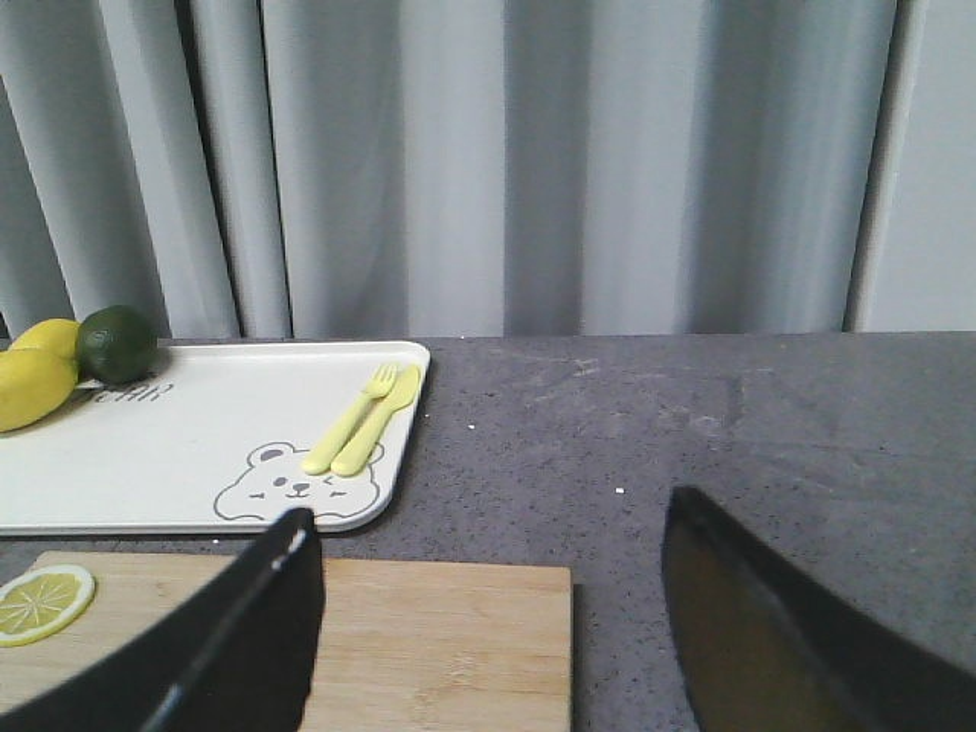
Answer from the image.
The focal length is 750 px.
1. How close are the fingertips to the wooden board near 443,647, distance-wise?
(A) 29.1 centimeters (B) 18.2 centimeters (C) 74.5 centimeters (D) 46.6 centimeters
A
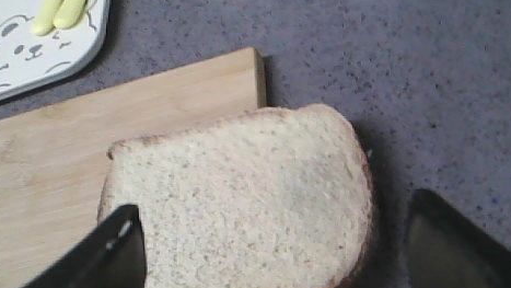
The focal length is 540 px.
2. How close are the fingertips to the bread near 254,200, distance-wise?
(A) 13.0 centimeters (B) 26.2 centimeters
A
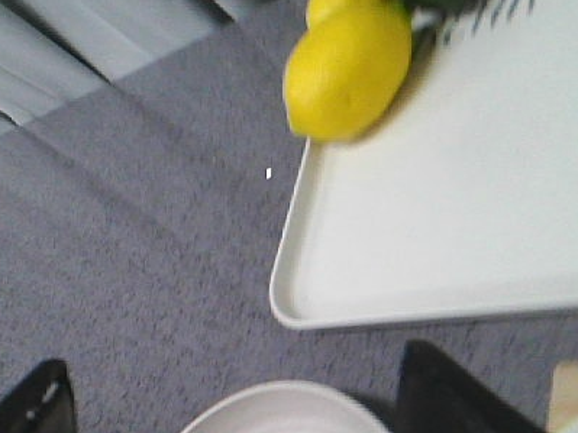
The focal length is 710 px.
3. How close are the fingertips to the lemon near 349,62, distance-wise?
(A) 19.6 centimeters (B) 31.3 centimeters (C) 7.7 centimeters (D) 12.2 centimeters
B
